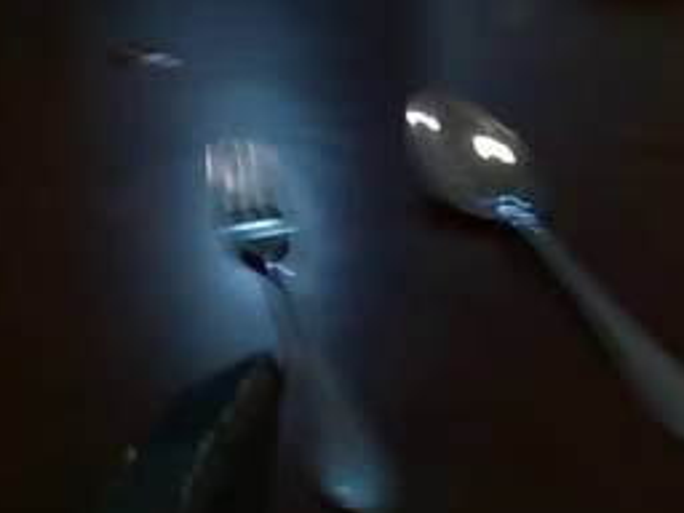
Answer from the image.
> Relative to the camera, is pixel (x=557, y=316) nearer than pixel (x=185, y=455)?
no
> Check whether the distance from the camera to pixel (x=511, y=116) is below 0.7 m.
yes
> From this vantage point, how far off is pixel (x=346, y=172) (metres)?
0.393
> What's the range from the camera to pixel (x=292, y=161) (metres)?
0.401
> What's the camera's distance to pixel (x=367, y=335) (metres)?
0.314
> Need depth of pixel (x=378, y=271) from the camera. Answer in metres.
0.340
